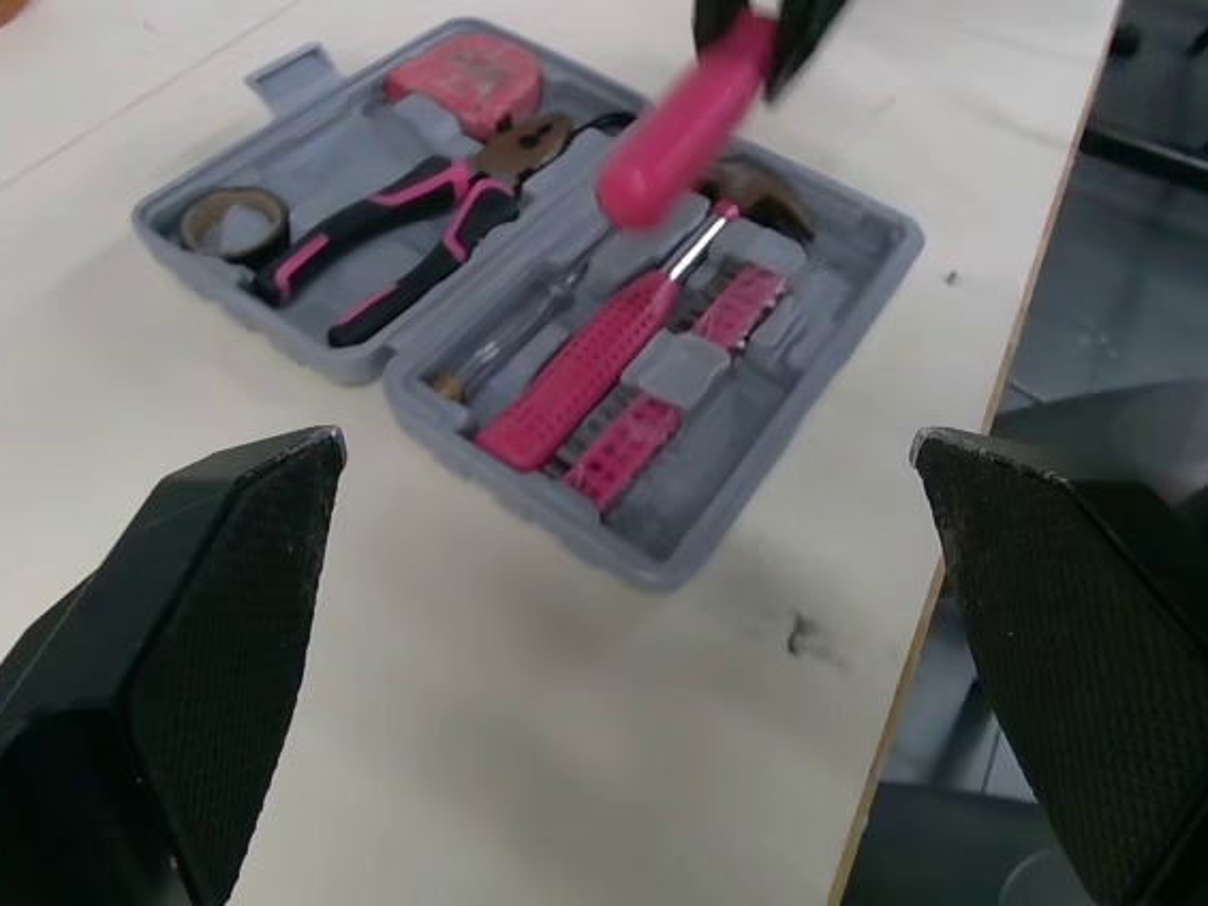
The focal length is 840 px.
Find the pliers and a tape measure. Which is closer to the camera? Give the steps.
Pliers: at (430, 274), depth ≈ 31.0 cm
Tape measure: at (458, 84), depth ≈ 37.3 cm
Compare the depths: 31.0 < 37.3
Closer: pliers
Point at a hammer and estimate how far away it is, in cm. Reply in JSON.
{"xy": [610, 338], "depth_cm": 29.2}
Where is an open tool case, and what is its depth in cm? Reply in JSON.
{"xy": [725, 477], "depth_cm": 27.3}
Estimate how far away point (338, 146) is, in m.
0.353
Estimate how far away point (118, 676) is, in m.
0.056
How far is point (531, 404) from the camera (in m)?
0.272
